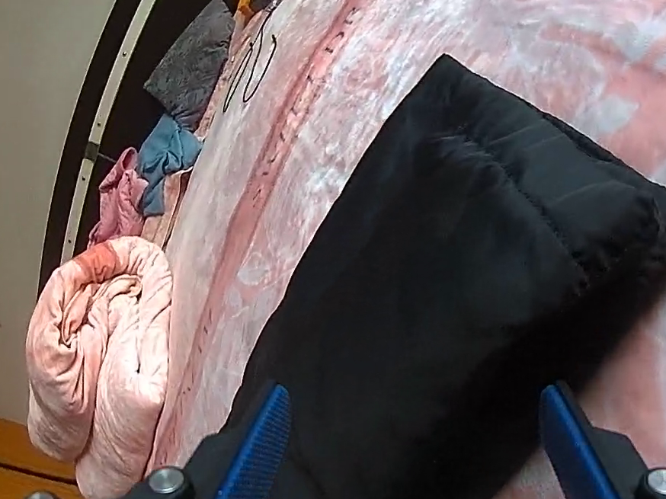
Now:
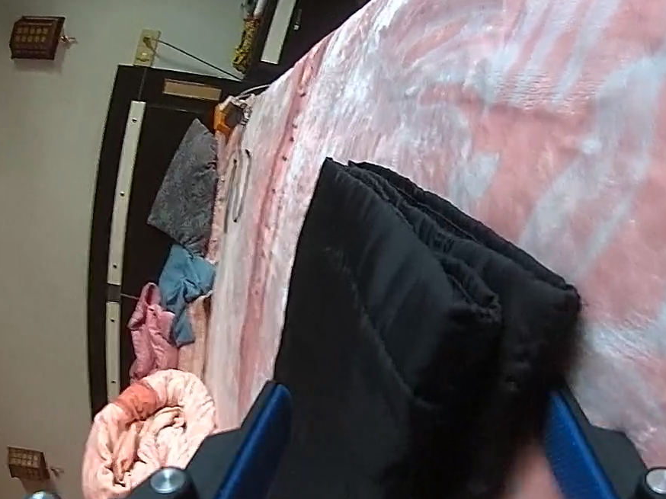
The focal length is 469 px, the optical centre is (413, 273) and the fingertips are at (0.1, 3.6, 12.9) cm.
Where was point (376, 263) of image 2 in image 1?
[529, 155]
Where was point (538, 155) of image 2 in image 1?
out of view
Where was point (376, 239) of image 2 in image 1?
[523, 136]
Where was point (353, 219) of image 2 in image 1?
[489, 116]
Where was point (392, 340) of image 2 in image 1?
[556, 215]
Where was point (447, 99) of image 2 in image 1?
[579, 42]
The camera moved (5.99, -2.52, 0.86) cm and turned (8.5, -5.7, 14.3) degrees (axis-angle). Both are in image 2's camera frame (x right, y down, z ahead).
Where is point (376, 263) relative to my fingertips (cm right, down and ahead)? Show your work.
Match in image 1: (529, 155)
Lens distortion: small
With the camera's turn undone = (529, 155) rotated by (-8.5, 5.7, -14.3) degrees = (551, 194)
Parallax in x = 551 − 376 = 175 px
Pixels from centre = 551 − 413 = 138 px
Depth = (focal length × move right − pixels from centre × move ahead) / parallax = (469 × 5.99 − 138 × 0.86) / 175 = (2809.31 − 118.68) / 175 = 2690.63 / 175 = 15.4 cm
Right of the camera = (x − centre x) × depth / focal length = (376 − 413) × 15.4 / 469 = -1.2 cm
Down from the camera = (y − centre y) × depth / focal length = (263 − 273) × 15.4 / 469 = -0.3 cm
From the fingertips = (right, down, depth) − fingertips = (-1.2, -0.3, 15.4) − (0.1, 3.6, 12.9) = (-1.3, -3.9, 2.5) cm
Would the fingertips close on that exact spot? no
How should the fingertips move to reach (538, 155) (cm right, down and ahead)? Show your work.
Match in image 1: out of view, so can't triangulate
Depth ≈ 13.8 cm
Right of the camera ≈ 3.8 cm
Down from the camera ≈ -3.7 cm
From the fingertips = (right, down, depth) − fingertips = (3.8, -3.7, 13.8) − (0.1, 3.6, 12.9) = (3.7, -7.3, 0.9) cm
Would the fingertips close on that exact spot? no
